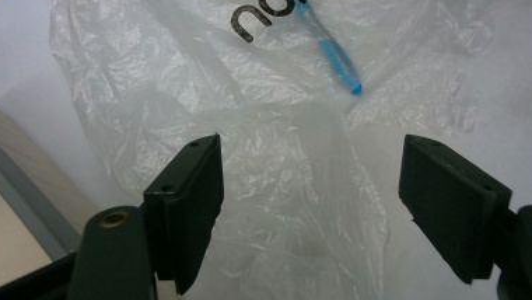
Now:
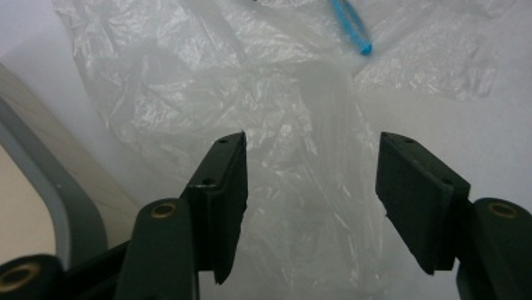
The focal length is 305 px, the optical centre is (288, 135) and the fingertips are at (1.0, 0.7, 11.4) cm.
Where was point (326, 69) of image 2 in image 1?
[320, 108]
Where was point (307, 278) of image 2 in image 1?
out of view
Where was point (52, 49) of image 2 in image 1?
[51, 94]
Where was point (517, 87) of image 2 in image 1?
[498, 123]
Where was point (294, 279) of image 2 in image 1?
out of view
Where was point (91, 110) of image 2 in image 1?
[92, 155]
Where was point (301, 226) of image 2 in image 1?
[304, 271]
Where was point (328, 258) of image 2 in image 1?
out of view
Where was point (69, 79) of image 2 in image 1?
[68, 124]
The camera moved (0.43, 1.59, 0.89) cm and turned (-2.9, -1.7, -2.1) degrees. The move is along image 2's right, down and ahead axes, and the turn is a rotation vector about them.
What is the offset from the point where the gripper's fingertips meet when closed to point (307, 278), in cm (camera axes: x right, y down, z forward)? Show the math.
Match in image 1: out of view, so can't triangulate
Estimated depth: about 14.8 cm
Right of the camera = (x - centre x) * depth / focal length = (307 - 288) * 14.8 / 305 = 0.9 cm
Down from the camera = (y - centre y) * depth / focal length = (278 - 135) * 14.8 / 305 = 6.9 cm
Offset = (right, down, depth) - fingertips = (0.9, 6.9, 14.8) - (1.0, 0.7, 11.4) = (-0.1, 6.2, 3.4) cm
Between the fingers? no
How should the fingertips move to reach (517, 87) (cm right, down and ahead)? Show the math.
Match in image 1: (498, 123)
Lens distortion: small
With the camera's turn undone = (498, 123) rotated by (2.9, 1.7, 2.1) degrees = (513, 115)
Shift in y = 115 - 87 = 28 px
Pixels from centre = 115 - 135 = -20 px
Depth = (focal length * move down - pixels from centre * move ahead) / shift = (305 * 1.59 - (-20) * 0.89) / 28 = (484.95 - (-17.8)) / 28 = 502.75 / 28 = 18.0 cm
Right of the camera: about 13.7 cm
Down from the camera: about -2.8 cm
Offset = (right, down, depth) - fingertips = (13.7, -2.8, 18.0) - (1.0, 0.7, 11.4) = (12.7, -3.5, 6.6) cm
Between the fingers? no
